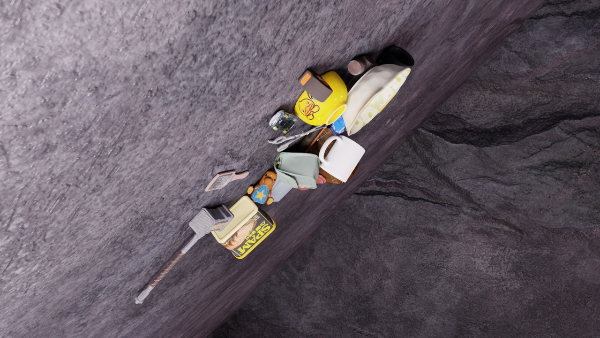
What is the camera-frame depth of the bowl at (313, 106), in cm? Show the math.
Edge pixels: (300, 119), (343, 80)
Actual span parallel to the image plane ≈ 11.7 cm
Span in pixels = √((343 - 300)² + (119 - 80)²) = 58 px
Focal length ≈ 430 px
Depth = focal length × actual span / span in pixels = 430 × 11.7 / 58 = 86.7 cm
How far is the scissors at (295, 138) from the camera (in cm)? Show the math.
Edge pixels: (268, 142), (325, 125)
Actual span parallel to the image plane ≈ 13.2 cm
Span in pixels = √((325 - 268)² + (142 - 125)²) = 59 px
Depth = focal length × actual span / span in pixels = 430 × 13.2 / 59 = 96.2 cm
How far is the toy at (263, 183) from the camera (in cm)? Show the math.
Edge pixels: (268, 170), (268, 204)
Actual span parallel to the image plane ≈ 8.8 cm
Span in pixels = 204 - 170 = 34 px
Depth = focal length × actual span / span in pixels = 430 × 8.8 / 34 = 111.3 cm
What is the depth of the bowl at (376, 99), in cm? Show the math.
Edge pixels: (407, 66), (347, 134)
Actual span parallel to the image plane ≈ 19.6 cm
Span in pixels = √((407 - 347)² + (134 - 66)²) = 91 px
Depth = focal length × actual span / span in pixels = 430 × 19.6 / 91 = 92.6 cm
